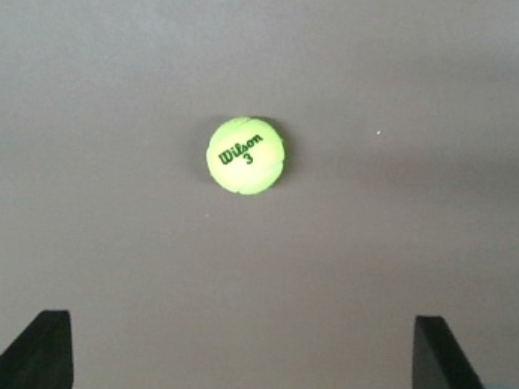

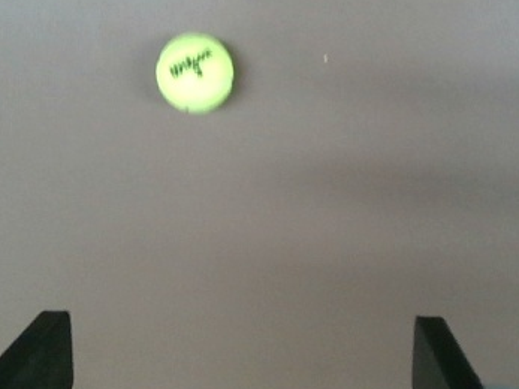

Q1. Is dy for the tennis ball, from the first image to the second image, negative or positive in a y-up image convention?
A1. positive

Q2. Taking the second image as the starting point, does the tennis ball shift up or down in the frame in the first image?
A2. down

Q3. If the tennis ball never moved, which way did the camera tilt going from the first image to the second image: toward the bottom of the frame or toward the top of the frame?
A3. toward the bottom of the frame

